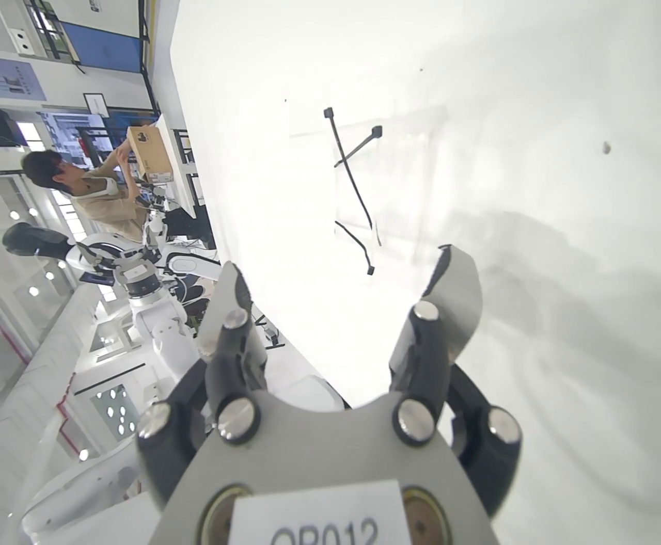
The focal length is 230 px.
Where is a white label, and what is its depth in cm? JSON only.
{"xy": [354, 513], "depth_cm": 4.3}
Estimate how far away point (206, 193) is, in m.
0.64
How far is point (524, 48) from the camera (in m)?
0.09
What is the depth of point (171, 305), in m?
0.59
